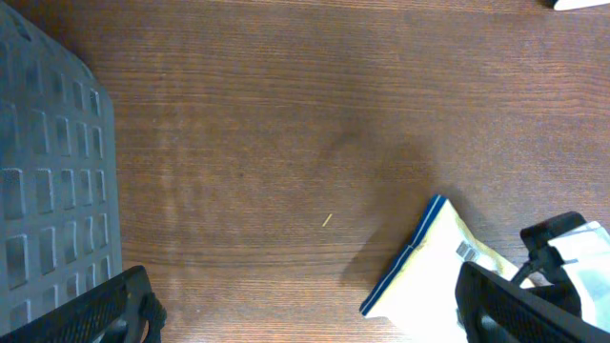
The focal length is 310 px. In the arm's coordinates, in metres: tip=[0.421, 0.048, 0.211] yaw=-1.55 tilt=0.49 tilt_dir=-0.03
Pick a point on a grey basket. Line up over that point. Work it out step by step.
Grey basket: at (60, 233)
Going straight down, the gripper lands at: (300, 211)
Offset right in the image ≈ -0.170 m
Offset up in the image ≈ -0.007 m
Image right, in the arm's axes = (cos(yaw), sin(yaw)) = (cos(-1.55), sin(-1.55)) = (0.021, -1.000)
Image up, in the arm's axes = (-sin(yaw), cos(yaw)) = (1.000, 0.021)
Move = offset right × image right + offset up × image up = -0.170 × (0.021, -1.000) + (-0.007) × (1.000, 0.021) = (-0.011, 0.170) m
Target = tip + move = (0.421, 0.048) + (-0.011, 0.170) = (0.410, 0.218) m
Length of the move = √((-0.011)² + 0.170²) = 0.170 m
Lined up before the move (within 0.02 m)? 0.170 ≥ 0.02, so no
